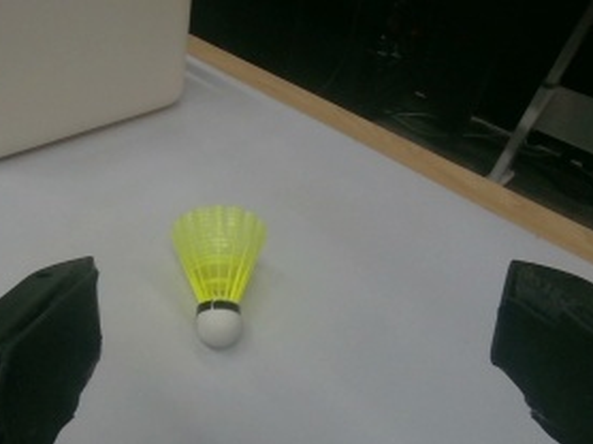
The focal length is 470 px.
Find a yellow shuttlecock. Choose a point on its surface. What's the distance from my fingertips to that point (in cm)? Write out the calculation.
Where the fingertips would meet: at (285, 282), depth ~ 11.2 cm
Yellow shuttlecock: at (220, 231), depth ~ 28.9 cm
Ahead = object depth - fingertip depth = 28.9 - 11.2 = 17.7 cm
Right of the fingertips ~ -2.6 cm
Down from the fingertips ~ -2.1 cm
Total distance = sqrt(ahead**2 + right**2 + down**2) = sqrt(17.7**2 + (-2.6)**2 + (-2.1)**2) = 18.0 cm
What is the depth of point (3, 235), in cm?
32.9
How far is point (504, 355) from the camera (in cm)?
8.6
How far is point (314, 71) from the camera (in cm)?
208.2
